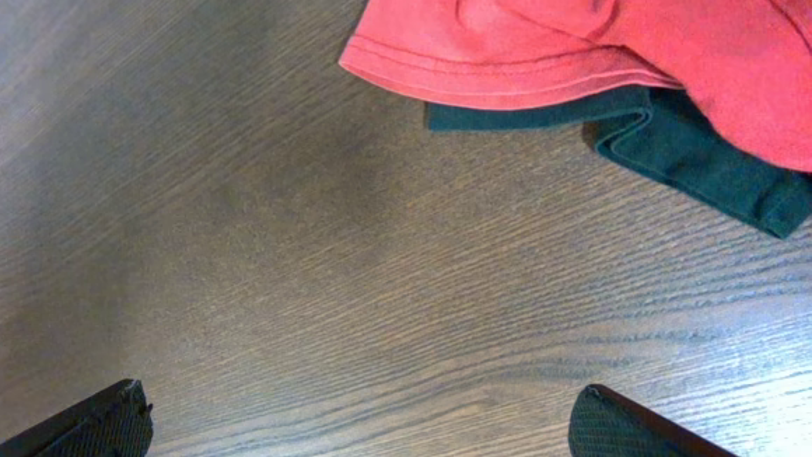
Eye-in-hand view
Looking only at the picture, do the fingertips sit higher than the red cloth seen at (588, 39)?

No.

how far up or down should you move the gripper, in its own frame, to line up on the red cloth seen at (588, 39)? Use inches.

2.7in up.

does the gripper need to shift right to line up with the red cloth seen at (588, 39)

Yes.

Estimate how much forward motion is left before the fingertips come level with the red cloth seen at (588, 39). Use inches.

Approx. 5.4in.

